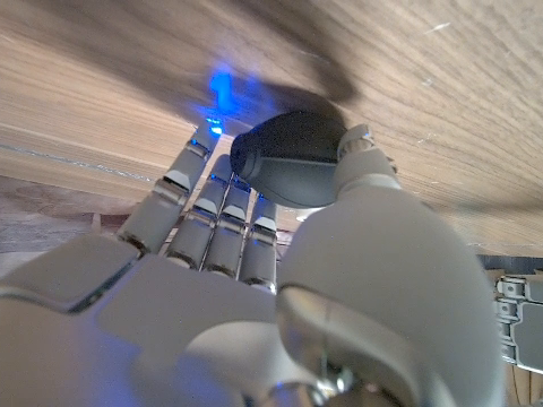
Looking at this photo, what's the depth of point [315, 59] in centimeters? Tell me briefly.
Answer: 11.6 centimeters from the camera.
From where the camera sits, does point [362, 78] lie nearer than point [494, 223]?
Answer: yep
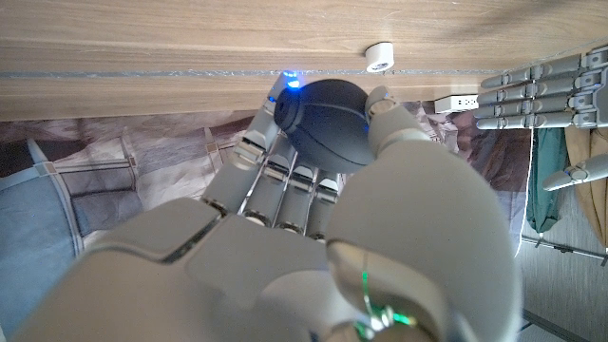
Looking at this photo, what's the depth of point [532, 220] in centimeters? Tell me briefly.
Answer: 151.9 centimeters from the camera.
From where the camera sits, does point [362, 73] lie nearer than point [270, 17]?
Answer: nope
